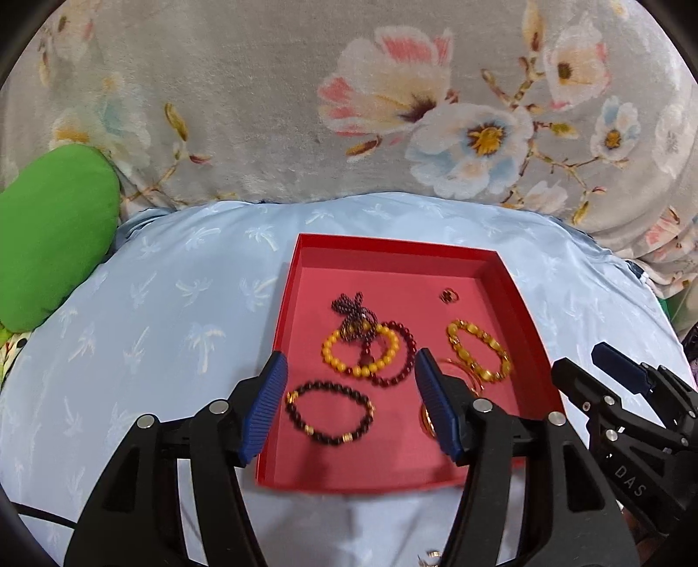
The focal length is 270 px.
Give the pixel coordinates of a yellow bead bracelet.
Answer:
(359, 353)

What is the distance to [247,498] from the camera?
13.8 centimetres

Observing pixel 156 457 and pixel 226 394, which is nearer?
pixel 156 457

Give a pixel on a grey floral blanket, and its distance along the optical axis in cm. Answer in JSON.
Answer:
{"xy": [284, 87], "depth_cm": 27.3}

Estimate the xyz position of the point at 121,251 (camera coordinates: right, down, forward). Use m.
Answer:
(-0.339, -0.048, 0.291)

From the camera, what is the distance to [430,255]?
299 mm

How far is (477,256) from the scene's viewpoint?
0.984 ft

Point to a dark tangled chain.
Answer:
(353,312)

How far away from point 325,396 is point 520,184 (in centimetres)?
49.1

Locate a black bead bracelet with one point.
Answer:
[330,412]

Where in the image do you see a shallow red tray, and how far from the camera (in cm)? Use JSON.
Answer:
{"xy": [395, 244], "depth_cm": 29.0}

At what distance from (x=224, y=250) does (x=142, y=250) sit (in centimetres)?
13.6

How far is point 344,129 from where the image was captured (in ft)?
1.101

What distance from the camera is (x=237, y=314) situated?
25.2 centimetres

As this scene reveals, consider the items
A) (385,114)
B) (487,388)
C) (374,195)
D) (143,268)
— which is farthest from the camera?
(374,195)

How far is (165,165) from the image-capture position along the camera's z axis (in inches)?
13.29

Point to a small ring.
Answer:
(449,295)

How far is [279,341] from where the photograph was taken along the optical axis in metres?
0.201

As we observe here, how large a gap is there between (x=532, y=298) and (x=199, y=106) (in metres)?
0.536

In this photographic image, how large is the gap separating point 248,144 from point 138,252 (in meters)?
0.225

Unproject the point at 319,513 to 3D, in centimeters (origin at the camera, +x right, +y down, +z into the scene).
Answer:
(-2.1, 16.4, 13.8)

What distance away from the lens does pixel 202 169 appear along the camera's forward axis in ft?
1.173

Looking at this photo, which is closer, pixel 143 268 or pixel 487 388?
pixel 487 388
